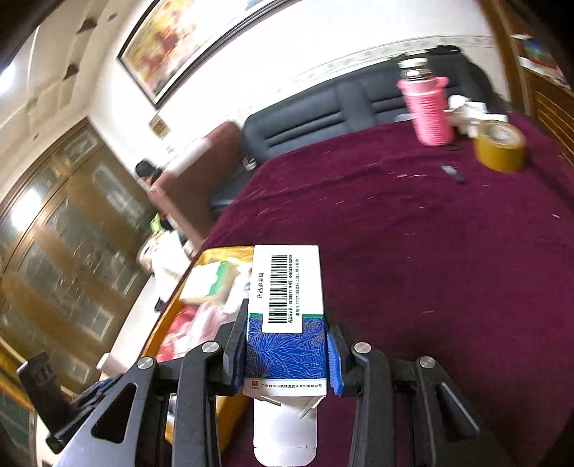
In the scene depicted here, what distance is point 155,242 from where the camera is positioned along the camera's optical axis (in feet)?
7.143

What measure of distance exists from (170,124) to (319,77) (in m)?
1.654

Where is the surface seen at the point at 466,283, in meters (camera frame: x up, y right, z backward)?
(-0.039, 0.199, -0.177)

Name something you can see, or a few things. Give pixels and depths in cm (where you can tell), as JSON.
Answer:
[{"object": "yellow tape roll", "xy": [500, 144]}, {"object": "pink knitted sleeve", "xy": [429, 108], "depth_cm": 28.8}]

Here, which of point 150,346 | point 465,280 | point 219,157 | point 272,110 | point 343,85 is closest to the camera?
point 465,280

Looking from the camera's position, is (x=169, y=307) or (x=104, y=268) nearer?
(x=169, y=307)

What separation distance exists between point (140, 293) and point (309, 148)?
305.9 cm

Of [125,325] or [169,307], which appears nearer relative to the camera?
[169,307]

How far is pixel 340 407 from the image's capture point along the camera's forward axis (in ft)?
0.558

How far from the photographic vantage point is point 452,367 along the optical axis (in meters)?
0.136

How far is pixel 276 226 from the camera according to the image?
43.6cm

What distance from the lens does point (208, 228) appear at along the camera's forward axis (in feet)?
4.971

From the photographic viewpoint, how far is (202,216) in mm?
1469

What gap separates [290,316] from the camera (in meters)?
0.091

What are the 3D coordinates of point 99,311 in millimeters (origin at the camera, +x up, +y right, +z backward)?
(-866, -2484, -2103)

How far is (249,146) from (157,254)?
1.227 metres

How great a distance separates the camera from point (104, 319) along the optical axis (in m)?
2.130

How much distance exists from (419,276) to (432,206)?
0.401 ft
